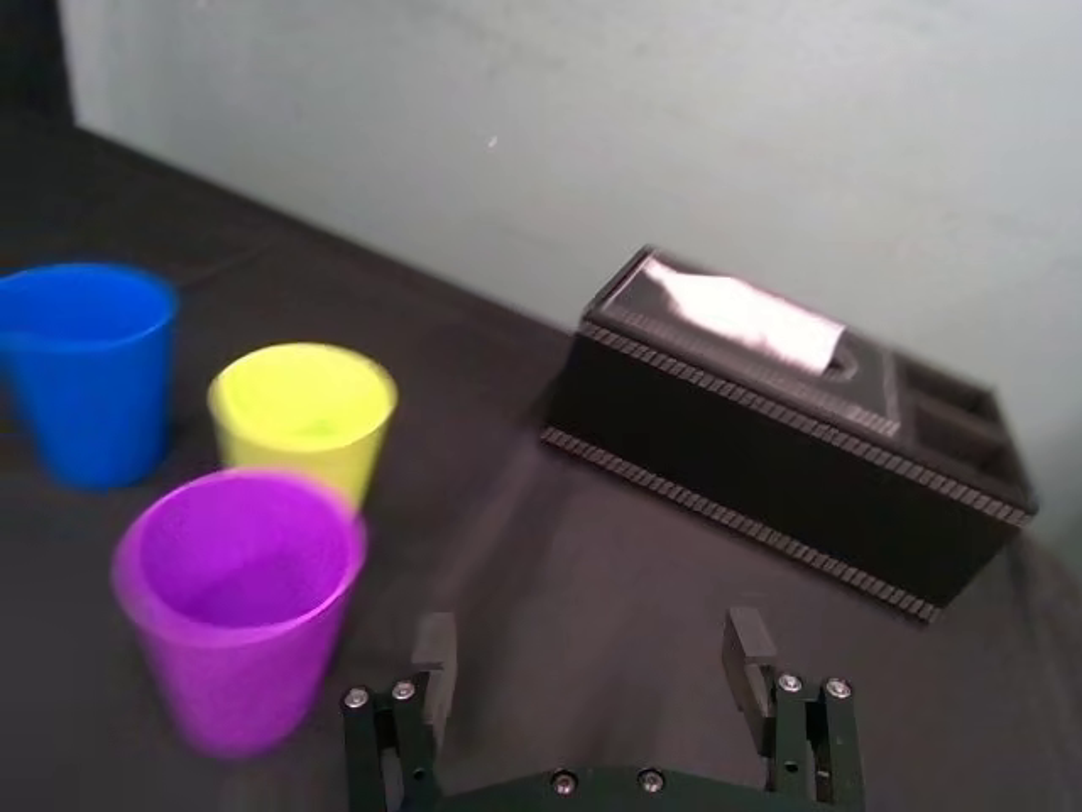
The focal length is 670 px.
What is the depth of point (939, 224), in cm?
61.9
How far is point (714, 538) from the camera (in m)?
0.378
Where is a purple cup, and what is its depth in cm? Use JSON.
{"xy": [237, 601], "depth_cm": 24.0}
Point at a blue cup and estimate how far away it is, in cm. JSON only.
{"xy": [90, 373], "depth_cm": 25.3}
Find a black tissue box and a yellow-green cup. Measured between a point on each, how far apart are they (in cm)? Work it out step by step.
Black tissue box: at (795, 438), depth ≈ 33.7 cm
Yellow-green cup: at (305, 415), depth ≈ 28.8 cm
Offset in the image plane ≈ 23.1 cm
Depth offset = 33.7 - 28.8 = 4.9 cm
Total distance = √(offset in the image plane² + depth offset²) = √(23.1² + 4.9²) = 23.6 cm
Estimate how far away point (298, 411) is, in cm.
28.6
